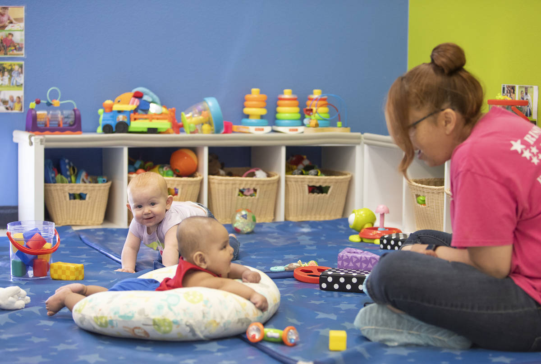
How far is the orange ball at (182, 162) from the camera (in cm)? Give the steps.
Endpoints: (183, 148), (183, 176)
Real size ≈ 14.6 cm
Size in the image = 176 − 148 = 28 px
Focal length ≈ 630 px
Depth = focal length × real size / size in the image = 630 × 14.6 / 28 = 328.5 cm
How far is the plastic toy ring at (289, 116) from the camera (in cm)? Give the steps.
Endpoints: (275, 116), (300, 116)
Real size ≈ 14.2 cm
Size in the image = 300 − 275 = 25 px
Depth = focal length × real size / size in the image = 630 × 14.2 / 25 = 357.8 cm
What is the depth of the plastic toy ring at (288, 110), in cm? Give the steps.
Endpoints: (276, 109), (299, 109)
Real size ≈ 13.3 cm
Size in the image = 299 − 276 = 23 px
Depth = focal length × real size / size in the image = 630 × 13.3 / 23 = 364.3 cm
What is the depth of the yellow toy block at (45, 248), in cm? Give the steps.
Endpoints: (49, 242), (44, 259)
Real size ≈ 5.6 cm
Size in the image = √((49 − 44)² + (259 − 242)²) = 18 px
Depth = focal length × real size / size in the image = 630 × 5.6 / 18 = 196.0 cm
